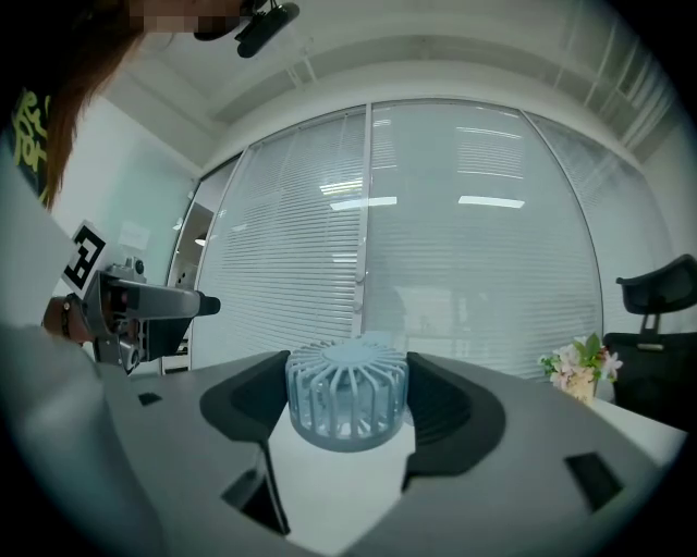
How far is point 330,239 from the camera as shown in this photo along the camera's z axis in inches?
25.38

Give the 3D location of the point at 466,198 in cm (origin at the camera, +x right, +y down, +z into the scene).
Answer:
(44.6, -29.1, 51.7)

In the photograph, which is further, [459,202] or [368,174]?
[368,174]

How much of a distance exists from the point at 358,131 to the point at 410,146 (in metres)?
0.352

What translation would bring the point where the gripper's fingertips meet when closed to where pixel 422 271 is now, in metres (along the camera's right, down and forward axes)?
(0.245, -0.064, 0.408)

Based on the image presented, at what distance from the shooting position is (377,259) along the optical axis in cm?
56.7

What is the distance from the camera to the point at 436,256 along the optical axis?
51.1 centimetres

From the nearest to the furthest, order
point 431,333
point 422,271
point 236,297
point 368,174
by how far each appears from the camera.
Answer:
point 431,333
point 422,271
point 368,174
point 236,297

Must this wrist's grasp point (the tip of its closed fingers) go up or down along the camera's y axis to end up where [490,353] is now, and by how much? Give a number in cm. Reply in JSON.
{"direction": "down", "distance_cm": 19.3}

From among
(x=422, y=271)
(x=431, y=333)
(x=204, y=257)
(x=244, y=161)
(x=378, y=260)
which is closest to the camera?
(x=431, y=333)

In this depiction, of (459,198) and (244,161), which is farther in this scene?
(244,161)

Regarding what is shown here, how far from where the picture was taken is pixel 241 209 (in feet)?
2.949

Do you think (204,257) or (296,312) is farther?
(204,257)

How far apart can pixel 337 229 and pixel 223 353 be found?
0.838 metres

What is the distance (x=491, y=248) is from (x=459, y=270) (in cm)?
15.2

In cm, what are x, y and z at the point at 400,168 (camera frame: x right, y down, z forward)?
(22.1, -46.6, 62.7)

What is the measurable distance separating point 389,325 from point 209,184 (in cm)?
235.3

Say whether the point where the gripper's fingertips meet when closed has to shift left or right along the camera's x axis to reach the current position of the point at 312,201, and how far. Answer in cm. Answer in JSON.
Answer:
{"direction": "left", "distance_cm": 17.0}

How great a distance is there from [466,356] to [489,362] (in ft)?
0.281

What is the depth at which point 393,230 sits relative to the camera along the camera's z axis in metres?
0.574

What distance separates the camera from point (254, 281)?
71.8 centimetres

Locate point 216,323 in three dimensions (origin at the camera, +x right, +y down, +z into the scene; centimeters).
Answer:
(-73.4, 27.0, 73.9)

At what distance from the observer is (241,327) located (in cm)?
67.9

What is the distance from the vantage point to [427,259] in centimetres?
51.8

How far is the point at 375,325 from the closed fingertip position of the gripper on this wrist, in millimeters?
437

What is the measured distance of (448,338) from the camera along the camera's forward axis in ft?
1.459

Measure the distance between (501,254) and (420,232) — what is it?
0.297 meters
